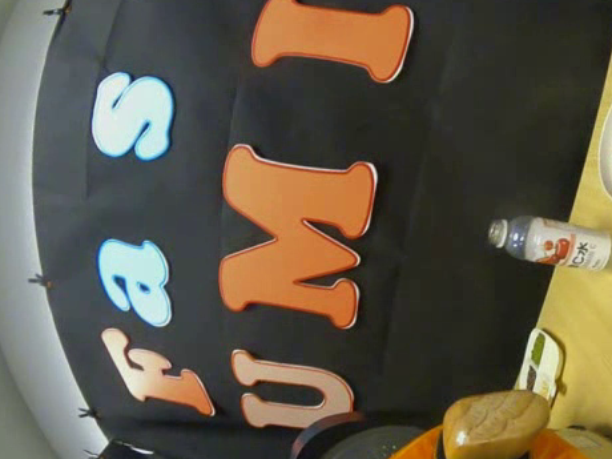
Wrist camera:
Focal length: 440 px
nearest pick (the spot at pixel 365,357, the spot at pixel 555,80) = spot at pixel 555,80
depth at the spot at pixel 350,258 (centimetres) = 82.8
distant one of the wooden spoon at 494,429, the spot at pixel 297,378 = spot at pixel 297,378
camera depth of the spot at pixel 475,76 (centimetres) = 65.4
